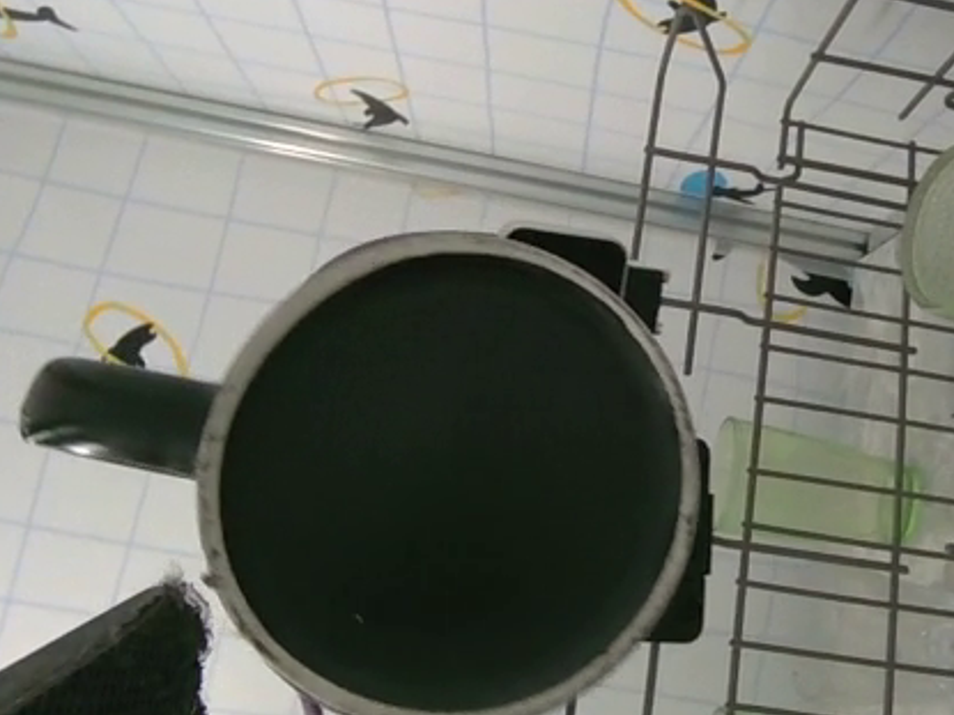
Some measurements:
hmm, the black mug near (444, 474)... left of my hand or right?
left
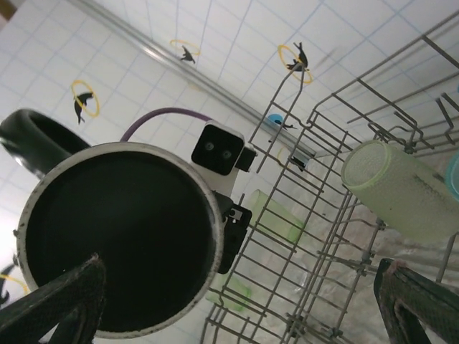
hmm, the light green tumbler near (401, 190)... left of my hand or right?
right
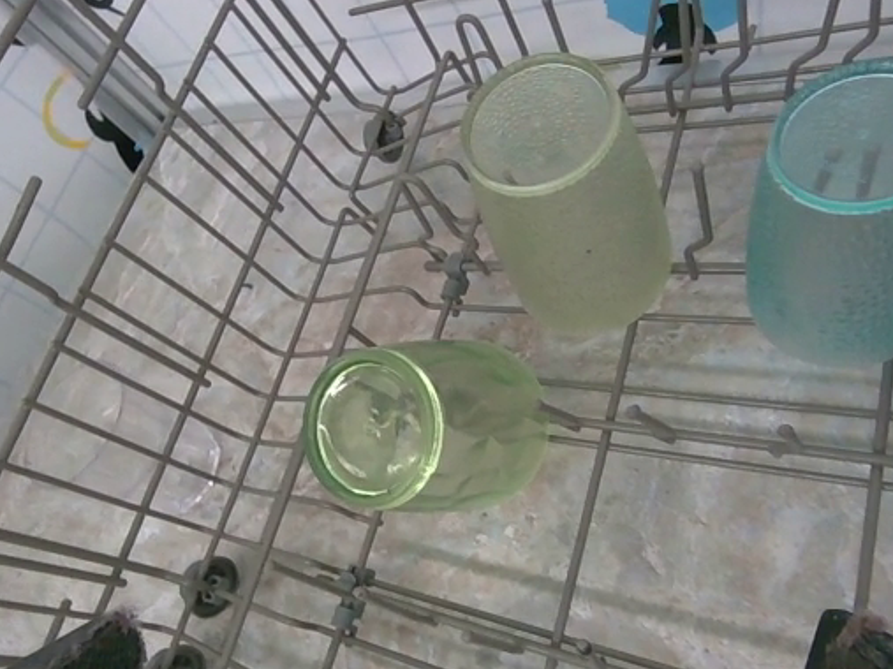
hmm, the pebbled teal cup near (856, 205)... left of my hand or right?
right
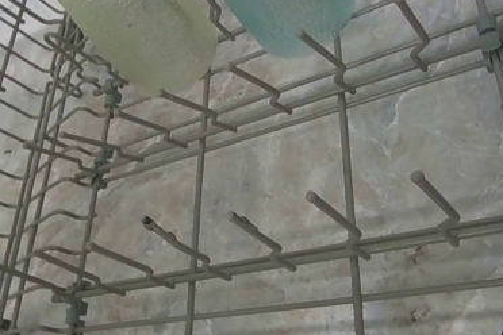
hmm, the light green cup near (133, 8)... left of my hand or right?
left
